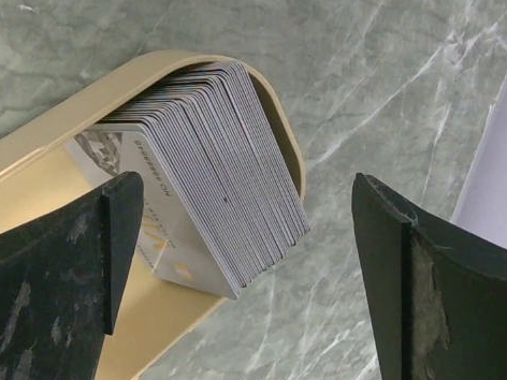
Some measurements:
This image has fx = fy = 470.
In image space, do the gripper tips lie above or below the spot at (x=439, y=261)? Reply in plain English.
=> In the shot, the gripper tips are above the spot at (x=439, y=261).
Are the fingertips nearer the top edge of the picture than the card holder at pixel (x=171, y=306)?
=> Yes.
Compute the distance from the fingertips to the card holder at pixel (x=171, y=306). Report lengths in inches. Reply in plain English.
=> 3.6 inches, roughly.
